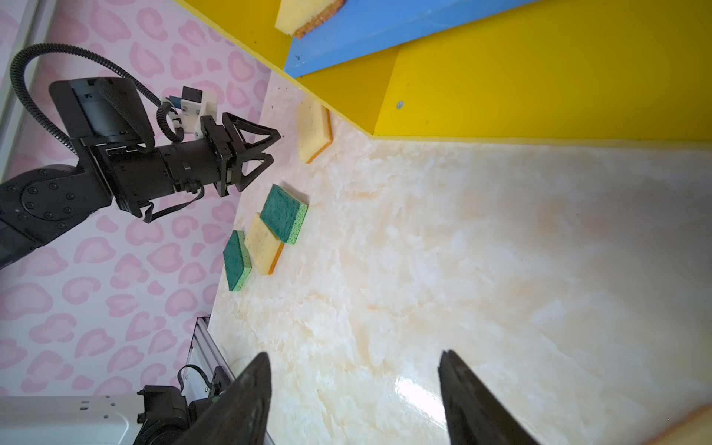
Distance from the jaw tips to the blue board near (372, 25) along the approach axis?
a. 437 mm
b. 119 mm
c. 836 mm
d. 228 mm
b. 119 mm
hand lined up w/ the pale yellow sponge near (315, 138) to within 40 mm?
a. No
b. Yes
a. No
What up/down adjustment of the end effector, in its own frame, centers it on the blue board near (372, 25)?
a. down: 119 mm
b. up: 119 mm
b. up: 119 mm
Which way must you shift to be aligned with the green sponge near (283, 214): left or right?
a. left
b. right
a. left
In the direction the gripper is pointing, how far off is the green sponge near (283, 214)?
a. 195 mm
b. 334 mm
b. 334 mm
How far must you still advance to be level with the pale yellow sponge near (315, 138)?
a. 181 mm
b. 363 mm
b. 363 mm
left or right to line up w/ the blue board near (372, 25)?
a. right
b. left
a. right
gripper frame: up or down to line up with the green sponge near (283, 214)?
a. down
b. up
a. down
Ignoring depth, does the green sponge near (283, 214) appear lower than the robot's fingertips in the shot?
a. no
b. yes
a. no
